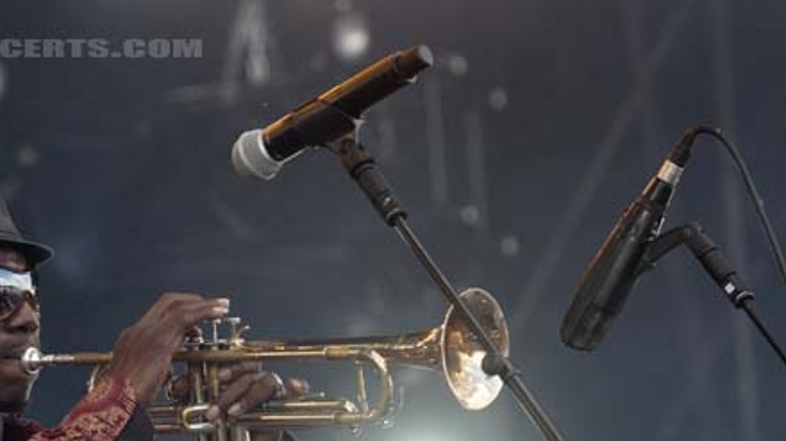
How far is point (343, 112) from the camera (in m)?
4.801
